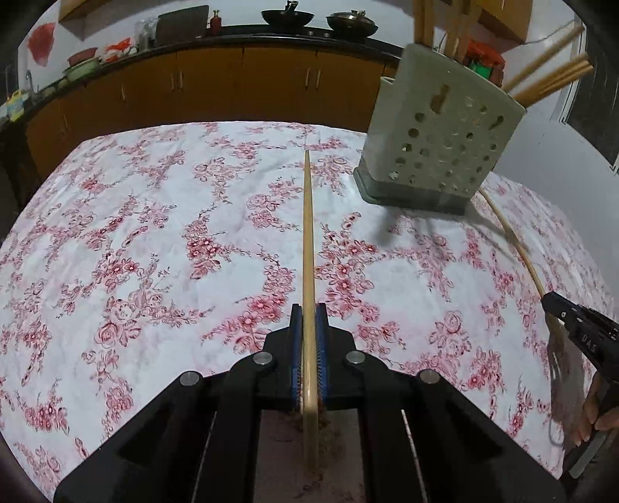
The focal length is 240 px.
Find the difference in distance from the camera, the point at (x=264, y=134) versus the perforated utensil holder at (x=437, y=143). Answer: About 10.9cm.
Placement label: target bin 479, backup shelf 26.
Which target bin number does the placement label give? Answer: The label gives target bin 479.
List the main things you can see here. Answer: Chopsticks, perforated holder, floral tablecloth, grippers, pans, cabinets
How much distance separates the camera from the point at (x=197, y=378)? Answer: About 6.0cm.
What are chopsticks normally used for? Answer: They are normally used for picking up and eating food.
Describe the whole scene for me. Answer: A gripper holds a chopstick upright above a table covered with a white cloth with a pink and red flower pattern. A perforated holder with more chopsticks stands on the table, and a second gripper held by a hand is at the right. Behind the table is a kitchen counter with brown cabinets and pans on top.
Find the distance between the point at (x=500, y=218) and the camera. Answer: About 24.4cm.
